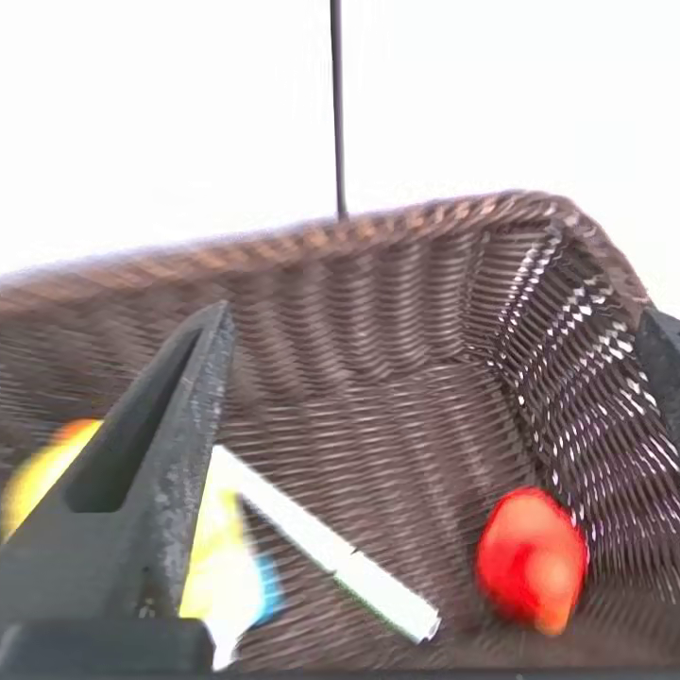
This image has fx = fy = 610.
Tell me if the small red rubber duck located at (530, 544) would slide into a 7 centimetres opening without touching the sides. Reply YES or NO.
YES.
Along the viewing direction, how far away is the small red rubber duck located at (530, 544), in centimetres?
About 26.0 centimetres from the camera.
